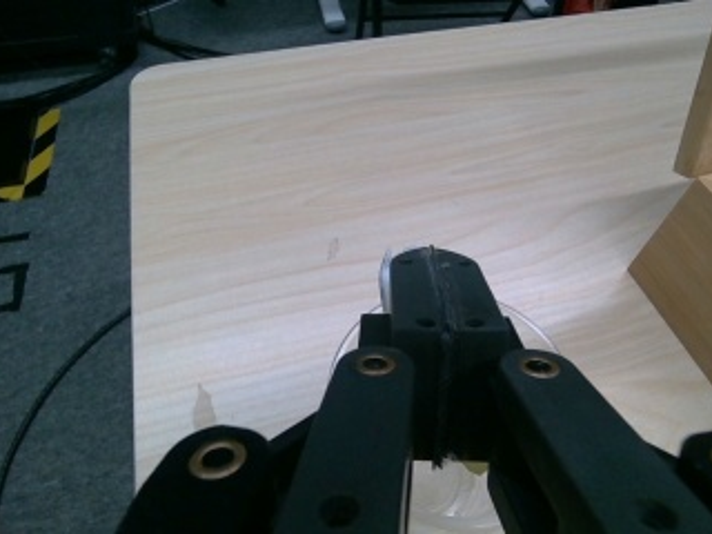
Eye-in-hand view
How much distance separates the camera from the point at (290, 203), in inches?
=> 12.0in
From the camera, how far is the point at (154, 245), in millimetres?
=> 288mm
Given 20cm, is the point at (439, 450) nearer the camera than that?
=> yes
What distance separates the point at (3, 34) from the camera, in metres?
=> 1.374m
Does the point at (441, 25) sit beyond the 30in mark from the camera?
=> yes
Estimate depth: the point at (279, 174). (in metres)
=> 0.321m
